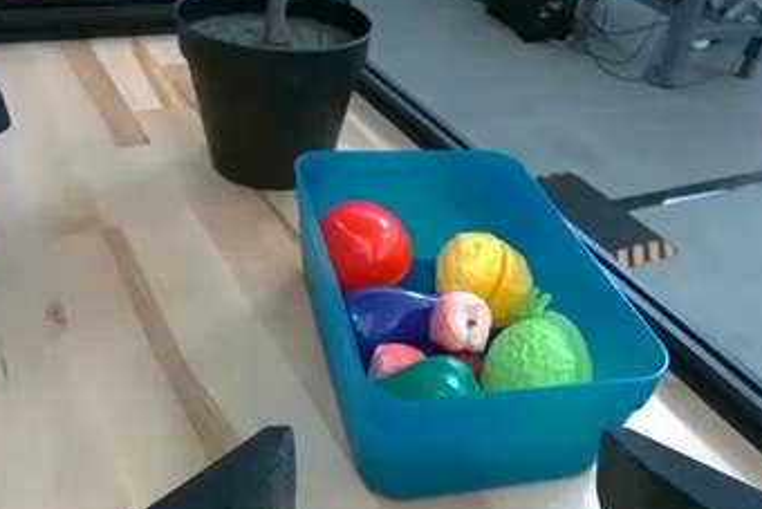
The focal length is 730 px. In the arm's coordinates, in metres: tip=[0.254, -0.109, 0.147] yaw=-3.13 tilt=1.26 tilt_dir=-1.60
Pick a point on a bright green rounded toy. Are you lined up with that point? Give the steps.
Bright green rounded toy: at (539, 357)
Where the gripper would land, going straight down: below the image
Offset right in the image ~ 0.064 m
Offset up in the image ~ 0.164 m
Image right, in the arm's axes = (cos(yaw), sin(yaw)) = (cos(-3.13), sin(-3.13)) = (-1.000, -0.012)
Image up, in the arm's axes = (-sin(yaw), cos(yaw)) = (0.012, -1.000)
Move = offset right * image right + offset up * image up = 0.064 * (-1.000, -0.012) + 0.164 * (0.012, -1.000) = (-0.062, -0.165) m
Target = tip + move = (0.254, -0.109) + (-0.062, -0.165) = (0.192, -0.274) m
Distance to move = sqrt((-0.062)**2 + (-0.165)**2) = 0.176 m
Lined up (within 0.02 m)? 0.176 >= 0.02, so no
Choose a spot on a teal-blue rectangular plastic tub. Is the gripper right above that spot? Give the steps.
Teal-blue rectangular plastic tub: at (438, 447)
Where the gripper would land, going straight down: below the image
Offset right in the image ~ 0.019 m
Offset up in the image ~ 0.117 m
Image right, in the arm's axes = (cos(yaw), sin(yaw)) = (cos(-3.13), sin(-3.13)) = (-1.000, -0.012)
Image up, in the arm's axes = (-sin(yaw), cos(yaw)) = (0.012, -1.000)
Move = offset right * image right + offset up * image up = 0.019 * (-1.000, -0.012) + 0.117 * (0.012, -1.000) = (-0.018, -0.117) m
Target = tip + move = (0.254, -0.109) + (-0.018, -0.117) = (0.236, -0.226) m
Distance to move = sqrt((-0.018)**2 + (-0.117)**2) = 0.118 m
Lined up (within 0.02 m)? 0.118 >= 0.02, so no
